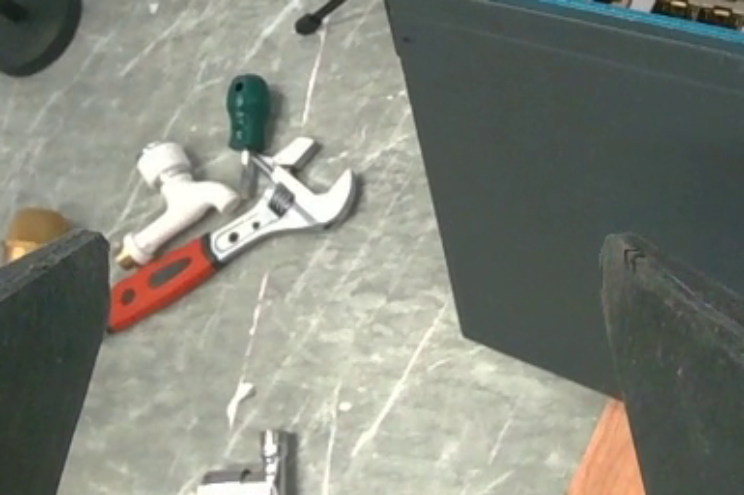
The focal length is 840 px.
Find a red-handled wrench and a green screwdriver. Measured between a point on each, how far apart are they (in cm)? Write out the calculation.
Red-handled wrench: at (290, 211), depth: about 62.5 cm
Green screwdriver: at (250, 93), depth: about 65.5 cm
Gap across the image: about 9.6 cm
Depth gap = 65.5 - 62.5 = 3.0 cm
Total distance = sqrt(gap across the image^2 + depth gap^2) = sqrt(9.6^2 + 3.0^2) = 10.1 cm
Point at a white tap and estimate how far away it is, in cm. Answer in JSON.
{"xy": [194, 196], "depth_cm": 65.2}
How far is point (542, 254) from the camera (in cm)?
41.0
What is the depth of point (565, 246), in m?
0.395
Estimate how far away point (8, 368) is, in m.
0.111
